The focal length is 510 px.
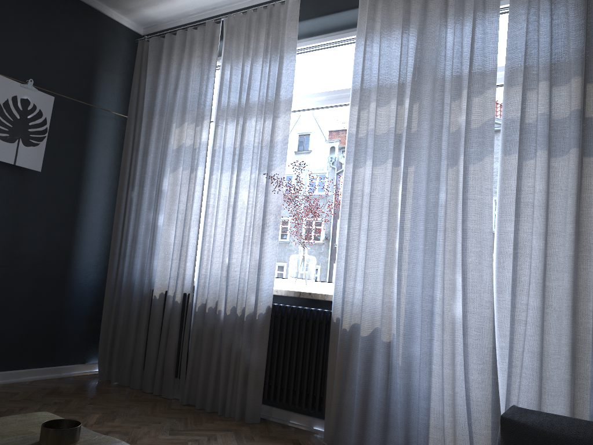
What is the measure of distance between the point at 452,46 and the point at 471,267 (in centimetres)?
122

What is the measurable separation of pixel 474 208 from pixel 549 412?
3.25ft

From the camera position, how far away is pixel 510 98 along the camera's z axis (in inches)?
102

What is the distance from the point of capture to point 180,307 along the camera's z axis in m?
3.65

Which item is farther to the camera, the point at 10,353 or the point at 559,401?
the point at 10,353

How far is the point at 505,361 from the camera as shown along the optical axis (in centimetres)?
246

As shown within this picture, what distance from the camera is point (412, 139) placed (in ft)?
9.24

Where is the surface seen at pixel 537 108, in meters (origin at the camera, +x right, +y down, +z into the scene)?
(1.18, -0.60, 2.51)

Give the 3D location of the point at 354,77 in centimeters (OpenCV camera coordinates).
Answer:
(35, -93, 312)

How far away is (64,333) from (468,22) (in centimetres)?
358

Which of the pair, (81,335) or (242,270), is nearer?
(242,270)

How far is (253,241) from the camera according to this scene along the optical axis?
3.30 meters

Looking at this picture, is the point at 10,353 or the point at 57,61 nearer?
the point at 10,353

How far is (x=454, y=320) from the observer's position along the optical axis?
2.57m

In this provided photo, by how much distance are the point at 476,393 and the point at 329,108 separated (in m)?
2.14

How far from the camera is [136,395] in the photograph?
3.62 m

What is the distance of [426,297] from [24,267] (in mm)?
2868

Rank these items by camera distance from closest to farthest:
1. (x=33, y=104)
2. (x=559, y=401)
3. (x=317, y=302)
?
(x=559, y=401) < (x=317, y=302) < (x=33, y=104)

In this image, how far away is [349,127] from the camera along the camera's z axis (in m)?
3.09

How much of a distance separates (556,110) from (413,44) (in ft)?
2.97

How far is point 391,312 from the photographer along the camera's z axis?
2.74 m

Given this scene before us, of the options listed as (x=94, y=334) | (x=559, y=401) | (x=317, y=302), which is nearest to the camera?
(x=559, y=401)

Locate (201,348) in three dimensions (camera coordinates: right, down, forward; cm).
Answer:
(-63, 79, 343)
